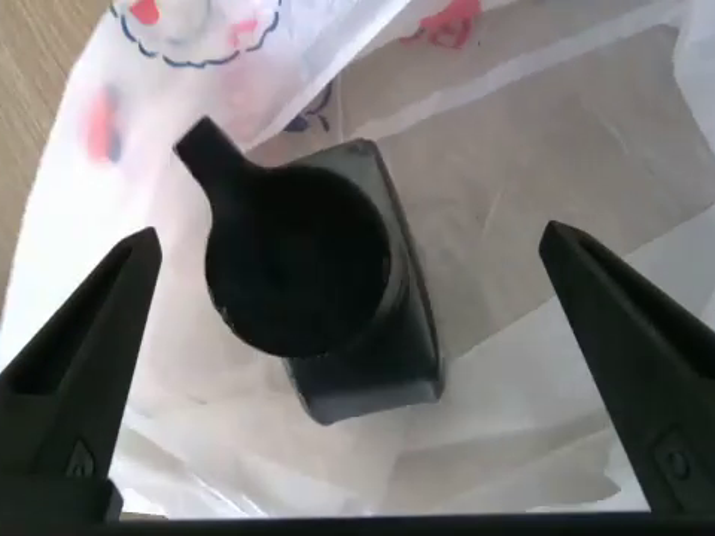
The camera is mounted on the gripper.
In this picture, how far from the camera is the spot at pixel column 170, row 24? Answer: It's 158mm away.
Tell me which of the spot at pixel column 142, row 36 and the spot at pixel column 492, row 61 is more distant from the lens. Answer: The spot at pixel column 492, row 61 lies farther out.
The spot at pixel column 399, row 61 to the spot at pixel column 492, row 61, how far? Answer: Somewhere around 35mm.
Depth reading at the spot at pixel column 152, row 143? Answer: Roughly 165mm.
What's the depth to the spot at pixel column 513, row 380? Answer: Depth: 167mm.
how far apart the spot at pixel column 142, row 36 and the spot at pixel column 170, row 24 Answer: Just about 10mm.
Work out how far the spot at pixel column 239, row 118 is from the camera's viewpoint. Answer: 176mm from the camera.
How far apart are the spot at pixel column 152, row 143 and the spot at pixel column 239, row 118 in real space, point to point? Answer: Approximately 33mm.
